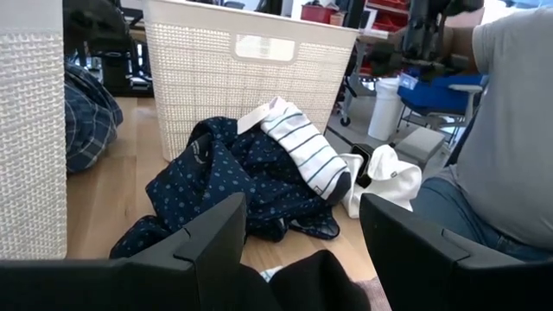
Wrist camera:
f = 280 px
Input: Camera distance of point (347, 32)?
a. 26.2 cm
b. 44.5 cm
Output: b.
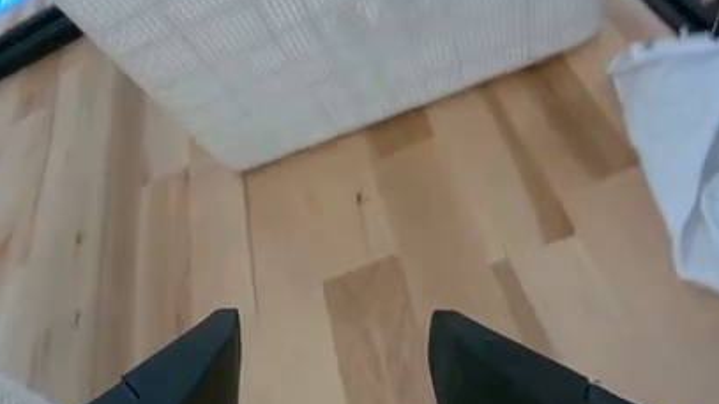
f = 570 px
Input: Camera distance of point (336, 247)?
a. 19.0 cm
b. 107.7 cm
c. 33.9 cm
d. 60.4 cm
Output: c.
